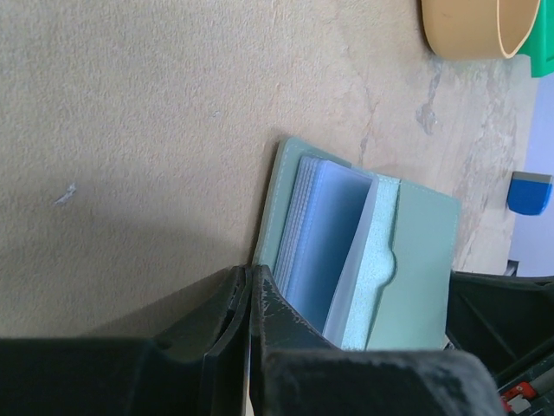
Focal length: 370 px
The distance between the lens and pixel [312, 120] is 17.0 centimetres.
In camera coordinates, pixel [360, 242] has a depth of 17.9 centimetres.
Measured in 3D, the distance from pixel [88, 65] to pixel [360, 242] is 13.2 centimetres.
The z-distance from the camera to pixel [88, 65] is 9.8 centimetres.
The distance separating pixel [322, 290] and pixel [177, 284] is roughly 7.0 centimetres.
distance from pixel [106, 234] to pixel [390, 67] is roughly 17.7 centimetres
